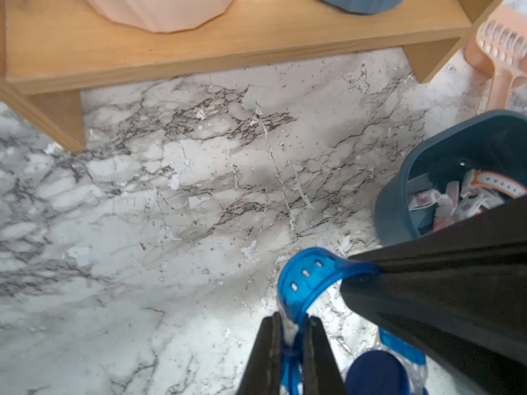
Please report the distance between the lens and the watch at pixel 307,272. Reply in plain English.
Answer: Around 3.8 inches.
What's the horizontal offset of the watch at pixel 307,272 from the tool tip in this view? Reply in plain English.
Answer: Should be 0.3 inches right.
Am I supposed to move up or down in my camera frame to point at the watch at pixel 307,272? Reply in plain English.
Answer: Up, in its own frame.
